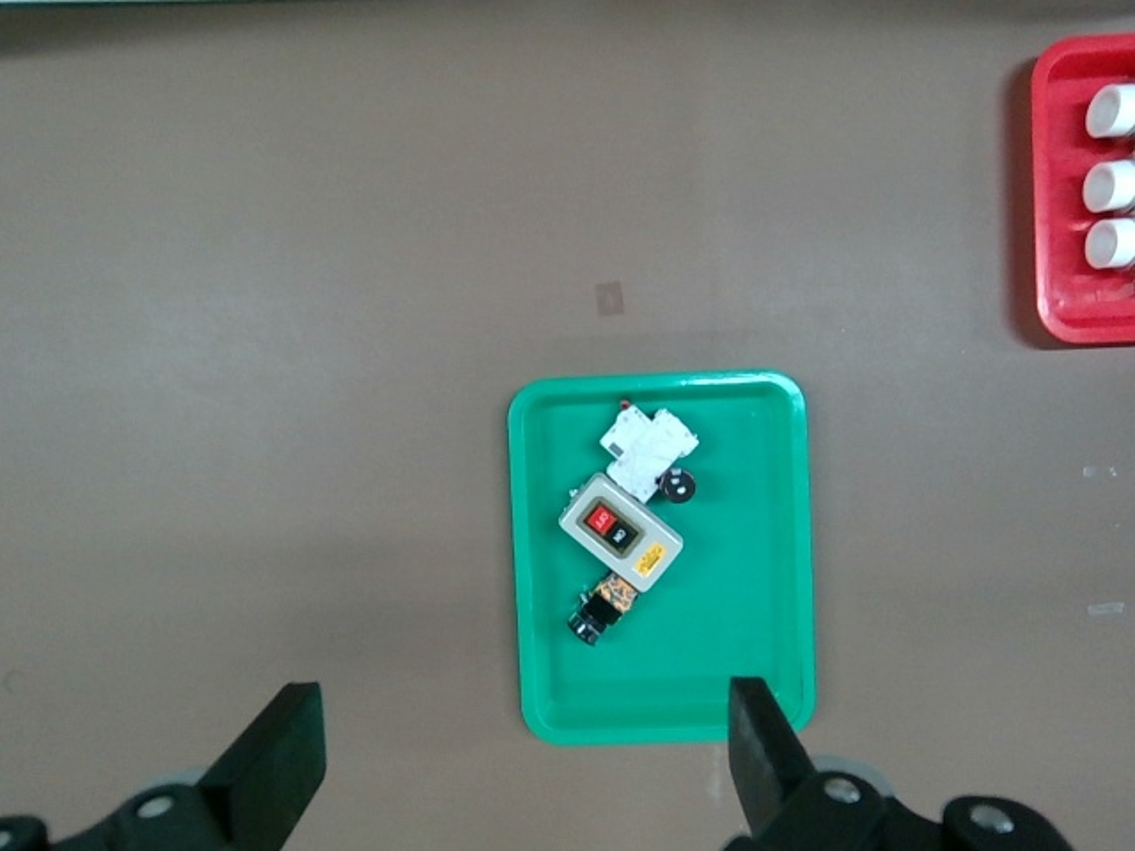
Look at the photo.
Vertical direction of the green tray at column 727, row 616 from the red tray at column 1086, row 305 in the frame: down
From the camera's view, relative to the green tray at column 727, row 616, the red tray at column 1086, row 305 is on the right.
